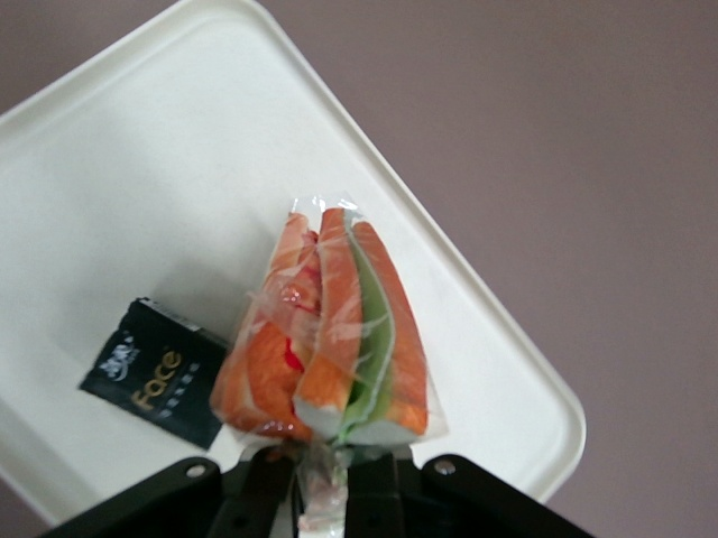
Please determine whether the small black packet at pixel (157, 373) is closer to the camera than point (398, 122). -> yes
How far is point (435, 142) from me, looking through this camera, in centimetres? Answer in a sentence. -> The distance between the lens and point (435, 142) is 28.7 cm.
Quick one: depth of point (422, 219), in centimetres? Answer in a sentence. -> Relative to the camera, point (422, 219) sits at a depth of 27.8 cm.
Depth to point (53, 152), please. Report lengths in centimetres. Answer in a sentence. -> From the viewpoint of this photo, point (53, 152) is 24.0 cm away.
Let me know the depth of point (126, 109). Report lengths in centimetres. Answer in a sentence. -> Point (126, 109) appears at a camera distance of 24.8 cm.
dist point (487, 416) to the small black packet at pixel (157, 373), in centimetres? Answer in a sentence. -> The direct distance between point (487, 416) and the small black packet at pixel (157, 373) works out to 20.5 cm.
